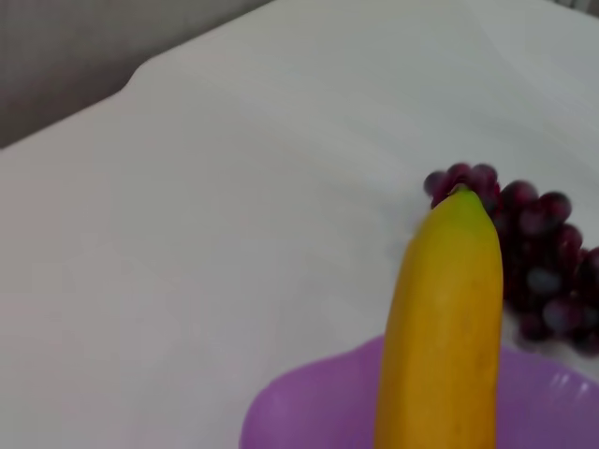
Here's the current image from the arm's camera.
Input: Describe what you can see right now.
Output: A yellow banana with a greenish tip stands out in front of a purple object, with a bunch of dark red grapes behind it on a white surface.
Input: For the spot at (364, 388) and the grapes at (538, 253), which is farther from the camera?
Output: the grapes at (538, 253)
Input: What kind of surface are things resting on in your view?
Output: They are on a smooth, plain white surface.
Input: Given the spot at (80, 118) and the spot at (52, 261), return the one farther from the camera.
Output: the spot at (80, 118)
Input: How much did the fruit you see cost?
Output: I can't tell its price.
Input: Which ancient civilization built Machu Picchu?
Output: Machu Picchu was built by the Inca in the 15th century.
Input: Depth to the spot at (132, 109), please. Answer in m. A rough figure will do.
Output: 0.48 meters
